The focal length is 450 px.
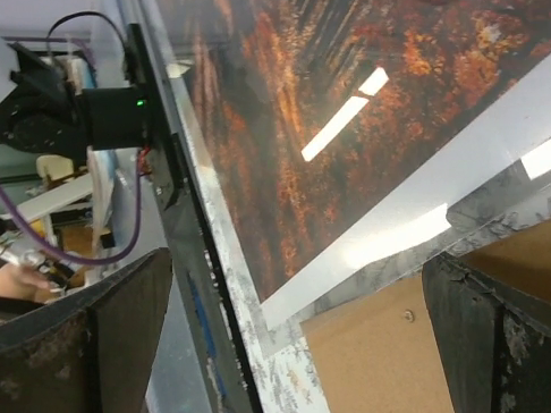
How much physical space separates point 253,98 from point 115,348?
0.607ft

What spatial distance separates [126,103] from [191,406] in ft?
1.170

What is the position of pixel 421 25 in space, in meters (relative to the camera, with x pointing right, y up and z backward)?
(0.048, 0.059, -0.142)

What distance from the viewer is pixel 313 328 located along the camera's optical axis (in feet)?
0.805

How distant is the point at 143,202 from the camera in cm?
59.2

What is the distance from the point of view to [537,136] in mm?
116

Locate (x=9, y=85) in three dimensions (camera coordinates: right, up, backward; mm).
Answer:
(-216, 98, -372)

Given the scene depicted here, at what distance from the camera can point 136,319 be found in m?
0.120

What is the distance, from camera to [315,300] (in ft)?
0.783

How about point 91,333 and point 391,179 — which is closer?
point 91,333

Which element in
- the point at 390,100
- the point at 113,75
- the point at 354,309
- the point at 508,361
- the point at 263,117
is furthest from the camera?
the point at 113,75

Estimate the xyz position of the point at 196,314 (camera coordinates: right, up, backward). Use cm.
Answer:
(-7.8, -10.8, -45.0)

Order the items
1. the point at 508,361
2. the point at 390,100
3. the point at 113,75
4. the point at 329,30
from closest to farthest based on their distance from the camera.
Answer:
the point at 508,361 → the point at 390,100 → the point at 329,30 → the point at 113,75

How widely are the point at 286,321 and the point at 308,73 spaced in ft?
0.505

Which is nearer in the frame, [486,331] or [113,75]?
[486,331]

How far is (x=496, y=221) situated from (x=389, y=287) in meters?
0.061

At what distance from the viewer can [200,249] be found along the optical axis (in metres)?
0.414

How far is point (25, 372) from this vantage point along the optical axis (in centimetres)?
7.3

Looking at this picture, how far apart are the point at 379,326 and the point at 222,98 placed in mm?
189

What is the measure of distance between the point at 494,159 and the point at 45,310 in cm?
12.4

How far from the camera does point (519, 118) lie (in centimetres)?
11.9

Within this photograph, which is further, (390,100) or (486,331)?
(390,100)

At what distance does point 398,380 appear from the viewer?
0.186 meters
